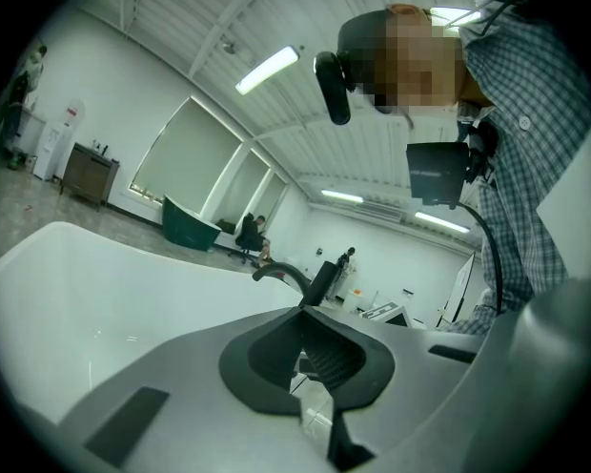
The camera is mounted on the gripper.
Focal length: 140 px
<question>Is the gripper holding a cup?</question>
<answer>No, there is no cup in the gripper.</answer>
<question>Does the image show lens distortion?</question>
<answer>Yes, it has a strong fisheye look with dark, rounded corners.</answer>
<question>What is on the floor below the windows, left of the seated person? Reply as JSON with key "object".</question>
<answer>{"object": "green bathtub"}</answer>
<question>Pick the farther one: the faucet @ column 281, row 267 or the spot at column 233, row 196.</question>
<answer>spot at column 233, row 196</answer>
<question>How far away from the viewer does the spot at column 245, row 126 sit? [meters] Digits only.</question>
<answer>2.72</answer>
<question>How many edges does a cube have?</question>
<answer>A cube has 12 edges.</answer>
